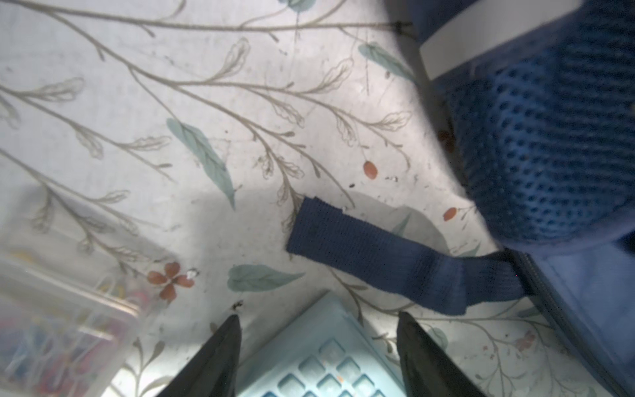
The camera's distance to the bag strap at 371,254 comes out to 93 millimetres.
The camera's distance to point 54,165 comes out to 71 millimetres.
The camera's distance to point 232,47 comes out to 75 millimetres.
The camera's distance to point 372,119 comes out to 92 millimetres.
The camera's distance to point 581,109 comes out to 64 millimetres.
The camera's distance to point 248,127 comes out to 82 millimetres.
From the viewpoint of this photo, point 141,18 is 69 millimetres away.
